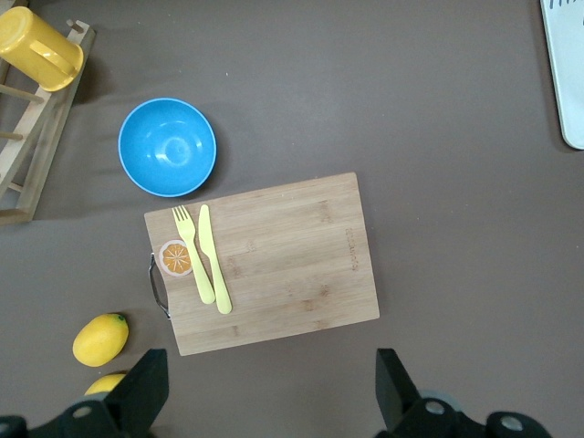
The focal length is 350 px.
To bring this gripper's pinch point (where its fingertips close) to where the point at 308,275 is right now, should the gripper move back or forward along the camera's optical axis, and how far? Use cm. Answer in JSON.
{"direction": "forward", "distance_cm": 39.2}

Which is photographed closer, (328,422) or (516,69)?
(516,69)

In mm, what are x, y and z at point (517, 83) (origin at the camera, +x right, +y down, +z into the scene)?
(343, -215, 539)

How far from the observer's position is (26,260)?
556 millimetres

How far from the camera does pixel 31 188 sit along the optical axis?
0.526 meters

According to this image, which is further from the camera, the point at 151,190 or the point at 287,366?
the point at 287,366

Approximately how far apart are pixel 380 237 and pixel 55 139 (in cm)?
51.6

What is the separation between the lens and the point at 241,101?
534 mm

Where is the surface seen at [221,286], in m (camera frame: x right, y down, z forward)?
(-0.114, 0.098, 0.549)

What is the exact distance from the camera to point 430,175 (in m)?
0.553

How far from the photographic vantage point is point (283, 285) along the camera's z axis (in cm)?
55.8

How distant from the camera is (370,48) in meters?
0.528

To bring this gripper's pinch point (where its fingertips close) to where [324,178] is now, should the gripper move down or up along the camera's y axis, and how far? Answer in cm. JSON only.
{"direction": "up", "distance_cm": 13.0}

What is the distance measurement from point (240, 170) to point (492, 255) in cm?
42.7

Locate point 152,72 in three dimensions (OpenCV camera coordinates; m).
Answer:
(-0.213, -0.225, 0.525)

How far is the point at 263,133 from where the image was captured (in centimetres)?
54.0

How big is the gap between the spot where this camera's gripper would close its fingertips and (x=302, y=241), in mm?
387

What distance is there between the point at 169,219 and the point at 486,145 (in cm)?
50.6

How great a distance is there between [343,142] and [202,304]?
0.335 metres

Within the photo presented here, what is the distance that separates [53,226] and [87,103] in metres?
0.199

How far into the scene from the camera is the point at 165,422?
59.3cm

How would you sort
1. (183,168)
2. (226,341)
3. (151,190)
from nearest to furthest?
(151,190) < (183,168) < (226,341)

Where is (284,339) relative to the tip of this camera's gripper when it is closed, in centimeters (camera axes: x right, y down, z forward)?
(-0.7, 13.0, 41.6)

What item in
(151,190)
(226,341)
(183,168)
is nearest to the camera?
(151,190)

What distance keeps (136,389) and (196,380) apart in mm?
519

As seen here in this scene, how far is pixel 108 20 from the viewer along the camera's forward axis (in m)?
0.515

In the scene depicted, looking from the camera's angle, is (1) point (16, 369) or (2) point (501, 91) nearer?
(2) point (501, 91)
